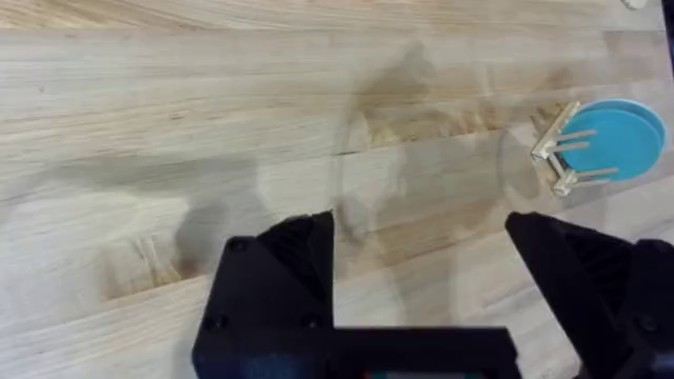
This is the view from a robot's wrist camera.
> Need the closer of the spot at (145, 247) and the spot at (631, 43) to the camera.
the spot at (145, 247)
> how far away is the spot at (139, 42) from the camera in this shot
0.342 m
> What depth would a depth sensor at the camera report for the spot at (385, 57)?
0.454 m
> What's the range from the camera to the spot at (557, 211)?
0.568 m
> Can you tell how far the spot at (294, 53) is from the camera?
0.405 m
